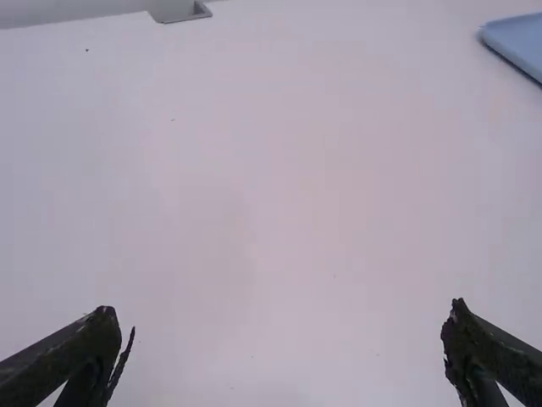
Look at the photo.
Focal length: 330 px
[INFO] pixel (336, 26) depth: 16.3 inches
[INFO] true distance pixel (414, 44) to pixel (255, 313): 15.8 inches
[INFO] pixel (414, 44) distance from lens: 16.7 inches
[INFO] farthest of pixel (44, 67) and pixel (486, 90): pixel (486, 90)
